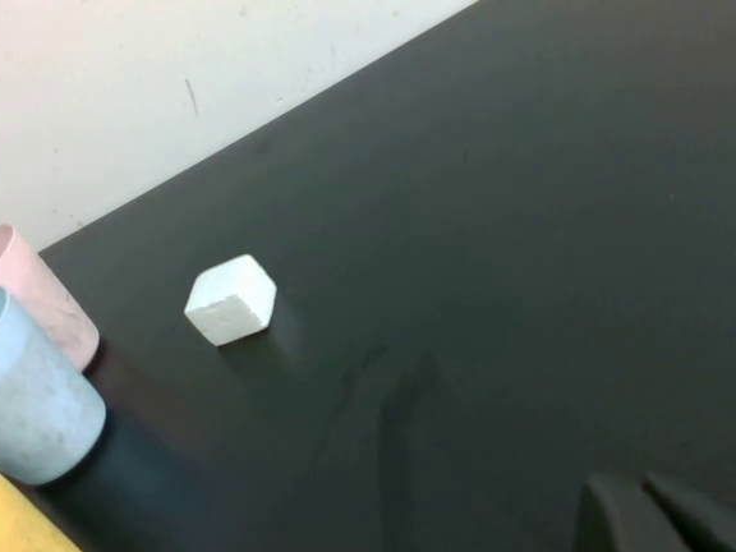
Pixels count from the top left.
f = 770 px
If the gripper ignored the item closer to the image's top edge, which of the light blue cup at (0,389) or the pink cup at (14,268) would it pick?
the light blue cup
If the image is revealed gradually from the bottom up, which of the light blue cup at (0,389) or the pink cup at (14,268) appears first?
the light blue cup
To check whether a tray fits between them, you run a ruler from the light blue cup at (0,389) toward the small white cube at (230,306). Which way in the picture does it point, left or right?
right
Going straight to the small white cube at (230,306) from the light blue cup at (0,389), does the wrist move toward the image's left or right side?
right
